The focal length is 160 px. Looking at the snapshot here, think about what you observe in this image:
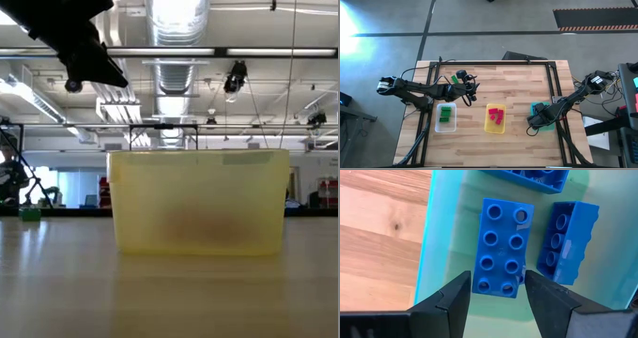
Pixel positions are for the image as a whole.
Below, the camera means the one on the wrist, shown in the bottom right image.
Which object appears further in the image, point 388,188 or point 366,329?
point 388,188

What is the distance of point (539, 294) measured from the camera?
8.8 centimetres

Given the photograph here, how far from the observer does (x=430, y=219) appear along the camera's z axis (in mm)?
131

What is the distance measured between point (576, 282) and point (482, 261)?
4.53 inches

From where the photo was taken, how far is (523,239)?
95 mm

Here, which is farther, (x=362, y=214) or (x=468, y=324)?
(x=468, y=324)

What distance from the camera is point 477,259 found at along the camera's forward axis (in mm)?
96

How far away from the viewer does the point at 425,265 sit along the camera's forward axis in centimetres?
14.2

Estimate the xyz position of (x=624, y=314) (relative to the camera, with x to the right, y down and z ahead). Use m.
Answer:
(0.035, 0.016, 0.041)

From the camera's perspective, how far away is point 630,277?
0.523 feet

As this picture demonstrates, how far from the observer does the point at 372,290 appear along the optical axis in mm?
147

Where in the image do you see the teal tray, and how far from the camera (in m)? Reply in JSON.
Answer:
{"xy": [442, 238], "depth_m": 0.136}

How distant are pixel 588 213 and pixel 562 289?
0.066 m

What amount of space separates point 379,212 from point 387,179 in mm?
27

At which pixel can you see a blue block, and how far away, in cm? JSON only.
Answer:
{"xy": [500, 243], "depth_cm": 9.6}

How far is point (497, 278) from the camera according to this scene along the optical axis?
98 millimetres

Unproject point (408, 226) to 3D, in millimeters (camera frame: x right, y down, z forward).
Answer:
(-69, -23, 133)

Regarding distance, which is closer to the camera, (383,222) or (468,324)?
(383,222)

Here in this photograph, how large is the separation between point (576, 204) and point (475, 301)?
4.74 inches
